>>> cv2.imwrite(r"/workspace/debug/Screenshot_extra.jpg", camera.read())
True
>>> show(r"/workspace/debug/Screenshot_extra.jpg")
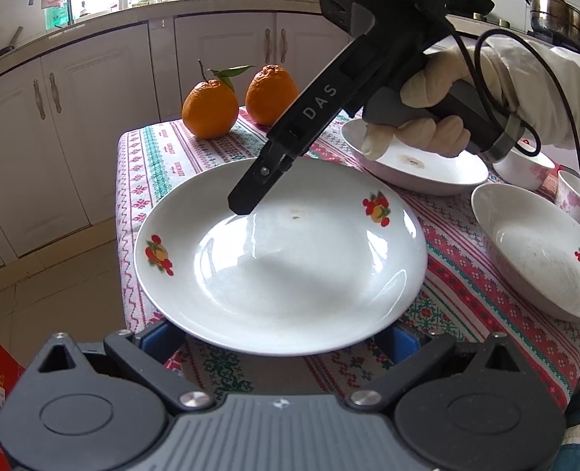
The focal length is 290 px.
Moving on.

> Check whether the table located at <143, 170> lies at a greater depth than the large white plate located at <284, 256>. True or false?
True.
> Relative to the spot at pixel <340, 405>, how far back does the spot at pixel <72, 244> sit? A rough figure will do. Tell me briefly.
Around 863 millimeters deeper.
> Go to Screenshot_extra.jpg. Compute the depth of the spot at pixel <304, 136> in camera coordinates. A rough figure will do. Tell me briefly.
It's about 136 millimeters away.
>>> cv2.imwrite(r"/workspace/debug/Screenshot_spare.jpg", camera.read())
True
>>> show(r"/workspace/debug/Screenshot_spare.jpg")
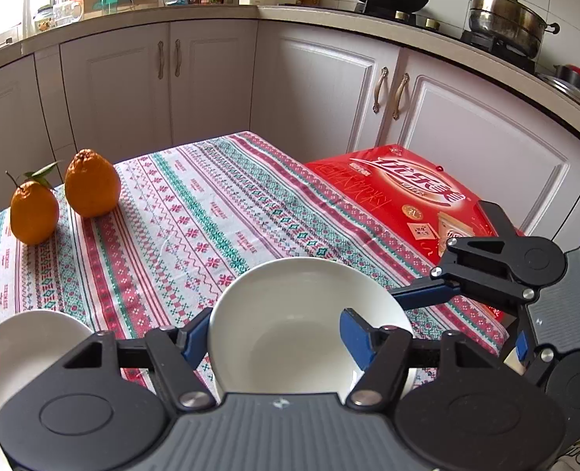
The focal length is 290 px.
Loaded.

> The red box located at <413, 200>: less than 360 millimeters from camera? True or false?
False.
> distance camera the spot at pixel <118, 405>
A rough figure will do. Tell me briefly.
49 millimeters from the camera.
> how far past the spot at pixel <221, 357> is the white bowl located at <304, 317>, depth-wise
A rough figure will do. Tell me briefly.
49 millimeters, approximately.
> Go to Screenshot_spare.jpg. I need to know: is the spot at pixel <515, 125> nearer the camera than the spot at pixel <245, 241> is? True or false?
False.
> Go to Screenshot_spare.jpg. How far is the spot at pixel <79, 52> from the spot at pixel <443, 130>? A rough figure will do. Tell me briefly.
Looks like 1083 millimeters.
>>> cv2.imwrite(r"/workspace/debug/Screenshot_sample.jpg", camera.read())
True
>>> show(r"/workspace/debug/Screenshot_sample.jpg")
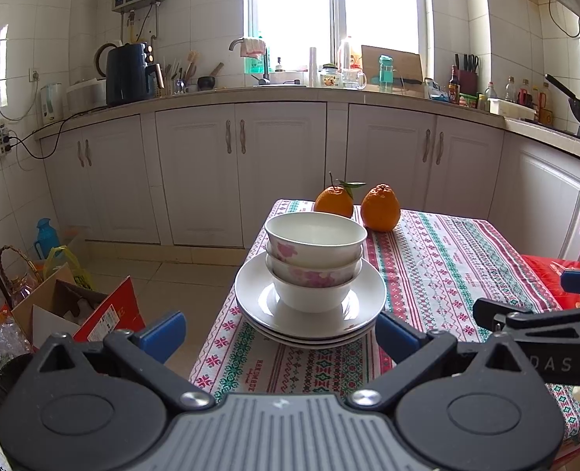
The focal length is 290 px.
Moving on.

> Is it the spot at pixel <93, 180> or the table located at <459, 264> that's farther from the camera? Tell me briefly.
The spot at pixel <93, 180> is further.
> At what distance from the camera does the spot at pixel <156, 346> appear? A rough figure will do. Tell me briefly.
Close to 107 millimeters.
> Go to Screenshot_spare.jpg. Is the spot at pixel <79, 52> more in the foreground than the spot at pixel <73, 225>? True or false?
False.
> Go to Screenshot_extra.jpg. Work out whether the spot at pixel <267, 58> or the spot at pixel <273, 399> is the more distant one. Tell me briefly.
Farther: the spot at pixel <267, 58>
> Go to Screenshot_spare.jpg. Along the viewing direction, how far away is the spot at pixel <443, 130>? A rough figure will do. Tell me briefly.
It's 658 millimeters away.
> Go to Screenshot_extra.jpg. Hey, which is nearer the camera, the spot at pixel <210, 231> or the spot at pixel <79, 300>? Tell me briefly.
The spot at pixel <210, 231> is closest.
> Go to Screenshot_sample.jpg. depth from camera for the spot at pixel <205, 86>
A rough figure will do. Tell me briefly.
Estimated at 1439 millimeters.
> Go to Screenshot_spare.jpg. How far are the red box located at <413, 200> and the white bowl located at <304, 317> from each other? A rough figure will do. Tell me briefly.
It comes to 400 millimeters.
